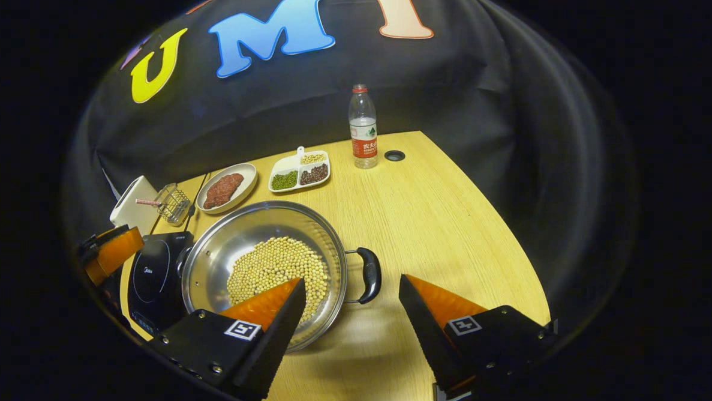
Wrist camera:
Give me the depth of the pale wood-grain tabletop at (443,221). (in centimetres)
Roughly 32.3 centimetres from the viewpoint.
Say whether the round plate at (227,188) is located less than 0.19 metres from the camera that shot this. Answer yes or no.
no
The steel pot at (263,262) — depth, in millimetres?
293 millimetres from the camera.
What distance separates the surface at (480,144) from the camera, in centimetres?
Estimated at 56.7 centimetres.
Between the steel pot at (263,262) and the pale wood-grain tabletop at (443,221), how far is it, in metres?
Best guess: 0.331 metres.
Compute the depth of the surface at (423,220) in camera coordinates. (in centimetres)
About 33.2 centimetres.
